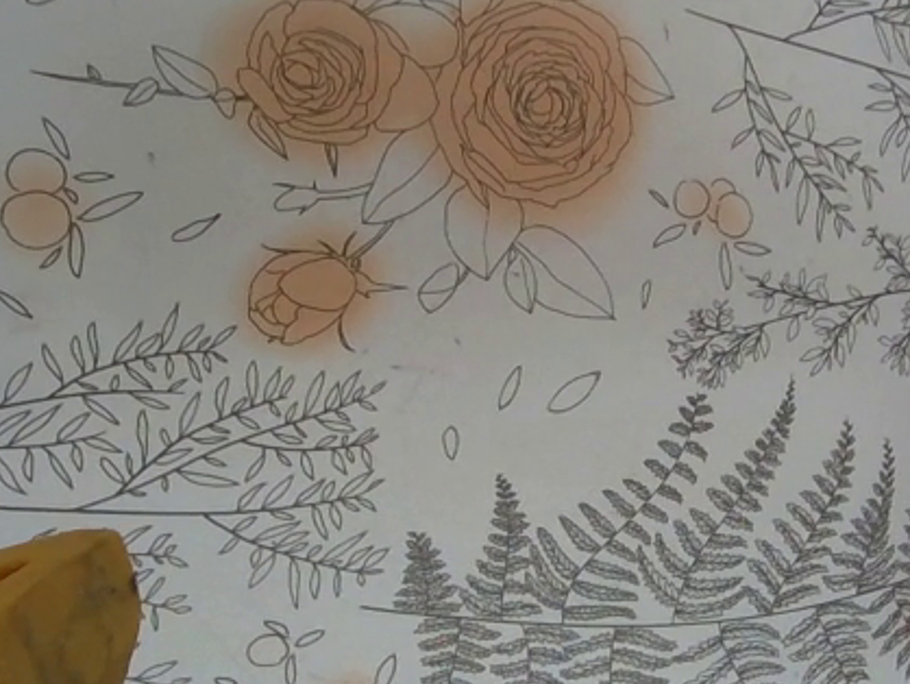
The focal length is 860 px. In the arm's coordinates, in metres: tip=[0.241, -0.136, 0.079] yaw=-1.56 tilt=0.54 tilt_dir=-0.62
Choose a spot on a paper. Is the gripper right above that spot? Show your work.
Paper: pixel (517, 192)
Spot straight below the gripper: (418, 432)
Offset right in the picture ≈ 0.019 m
Offset up in the picture ≈ 0.045 m
Picture right, in the arm's axes = (cos(yaw), sin(yaw)) = (cos(-1.56), sin(-1.56)) = (0.011, -1.000)
Picture up, in the arm's axes = (-sin(yaw), cos(yaw)) = (1.000, 0.011)
Move = offset right * picture right + offset up * picture up = 0.019 * (0.011, -1.000) + 0.045 * (1.000, 0.011) = (0.045, -0.019) m
Target = tip + move = (0.241, -0.136) + (0.045, -0.019) = (0.286, -0.155) m
Length of the move = sqrt(0.045^2 + (-0.019)^2) = 0.049 m
Lined up (within 0.02 m)? 0.049 >= 0.02, so no
